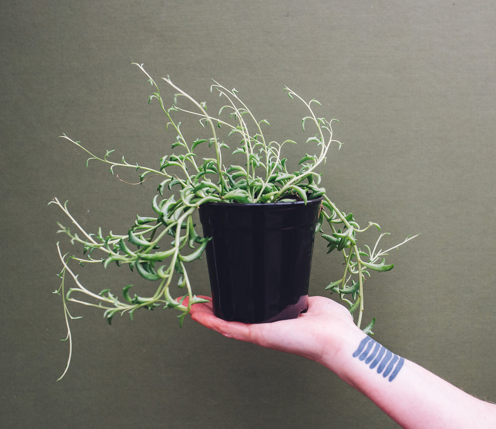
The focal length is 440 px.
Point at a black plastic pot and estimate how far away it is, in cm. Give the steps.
Location: (260, 258)
Opposite edges: (253, 322), (265, 204)
Size in pixels = √((265 - 253)² + (322 - 204)²) = 119 px
True size ≈ 11.7 cm
Depth = focal length · true size / size in pixels = 440 · 11.7 / 119 = 43.3 cm
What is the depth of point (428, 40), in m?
0.587
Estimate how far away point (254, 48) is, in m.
0.590
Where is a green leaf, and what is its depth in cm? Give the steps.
Location: (379, 266)
Opposite edges: (361, 264), (392, 267)
Size in pixels = √((392 - 361)² + (267 - 264)²) = 31 px
True size ≈ 3.2 cm
Depth = focal length · true size / size in pixels = 440 · 3.2 / 31 = 45.4 cm
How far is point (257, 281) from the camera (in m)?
0.435
